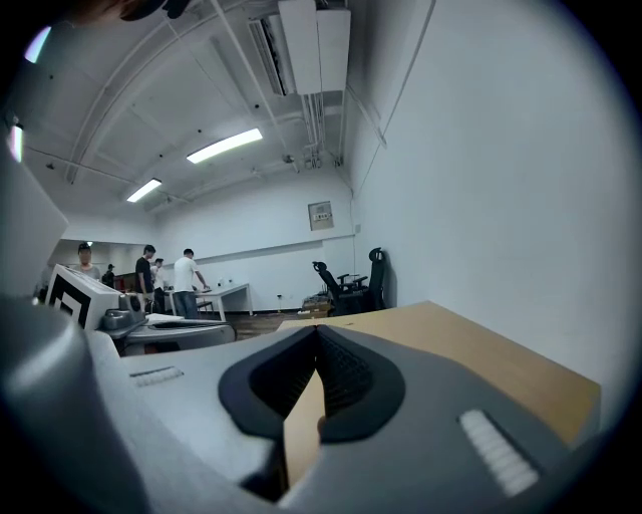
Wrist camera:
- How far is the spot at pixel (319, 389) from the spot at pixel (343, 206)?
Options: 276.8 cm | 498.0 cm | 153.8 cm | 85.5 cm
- 276.8 cm
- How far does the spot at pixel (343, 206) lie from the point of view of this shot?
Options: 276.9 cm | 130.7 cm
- 276.9 cm
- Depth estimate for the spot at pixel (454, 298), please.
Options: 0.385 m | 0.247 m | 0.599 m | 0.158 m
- 0.599 m
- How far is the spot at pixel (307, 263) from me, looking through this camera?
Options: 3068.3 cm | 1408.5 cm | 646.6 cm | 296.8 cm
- 296.8 cm
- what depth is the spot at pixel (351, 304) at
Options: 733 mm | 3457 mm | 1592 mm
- 1592 mm
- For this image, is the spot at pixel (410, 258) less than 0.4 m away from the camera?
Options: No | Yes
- No
